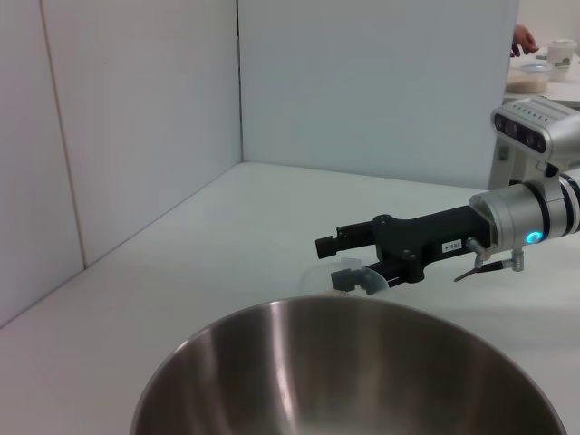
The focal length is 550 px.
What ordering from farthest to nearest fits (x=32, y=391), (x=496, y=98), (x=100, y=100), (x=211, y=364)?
(x=496, y=98) > (x=100, y=100) > (x=32, y=391) > (x=211, y=364)

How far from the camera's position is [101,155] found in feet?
1.96

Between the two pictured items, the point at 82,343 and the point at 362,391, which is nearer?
the point at 362,391

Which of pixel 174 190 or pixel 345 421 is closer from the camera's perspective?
pixel 345 421

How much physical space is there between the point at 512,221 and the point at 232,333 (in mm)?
256

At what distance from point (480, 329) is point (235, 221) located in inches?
13.31

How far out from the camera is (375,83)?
0.82m

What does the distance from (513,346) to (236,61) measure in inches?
23.40

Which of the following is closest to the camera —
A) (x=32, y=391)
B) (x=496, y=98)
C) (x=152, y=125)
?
(x=32, y=391)

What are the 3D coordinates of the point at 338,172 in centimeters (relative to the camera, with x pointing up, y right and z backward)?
(7.6, 8.8, -89.1)

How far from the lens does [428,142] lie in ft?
2.72

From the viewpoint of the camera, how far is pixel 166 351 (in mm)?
479

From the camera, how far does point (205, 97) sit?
79.1cm

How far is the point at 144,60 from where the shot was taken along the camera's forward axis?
64.6 centimetres

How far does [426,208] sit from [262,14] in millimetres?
382

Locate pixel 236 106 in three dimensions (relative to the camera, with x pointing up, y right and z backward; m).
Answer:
(0.183, -0.077, -0.891)

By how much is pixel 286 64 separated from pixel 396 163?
229 millimetres

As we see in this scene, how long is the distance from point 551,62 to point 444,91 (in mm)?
1170

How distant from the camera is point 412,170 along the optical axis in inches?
33.63

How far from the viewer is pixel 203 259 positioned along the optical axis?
0.63m

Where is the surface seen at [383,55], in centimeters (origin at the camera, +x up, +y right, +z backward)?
(23.8, 14.5, -80.4)

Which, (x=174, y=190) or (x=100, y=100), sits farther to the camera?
(x=174, y=190)

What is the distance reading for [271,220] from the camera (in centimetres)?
72.3
